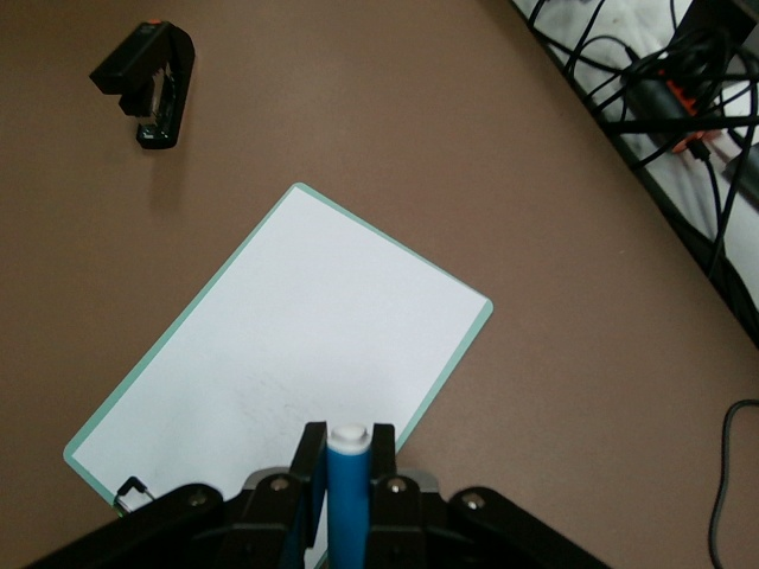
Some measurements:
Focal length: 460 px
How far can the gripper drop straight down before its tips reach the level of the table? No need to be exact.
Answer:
204 mm
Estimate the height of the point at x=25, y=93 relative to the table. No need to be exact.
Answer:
0 mm
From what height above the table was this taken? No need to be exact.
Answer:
377 mm
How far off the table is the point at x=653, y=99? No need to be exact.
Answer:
22 mm
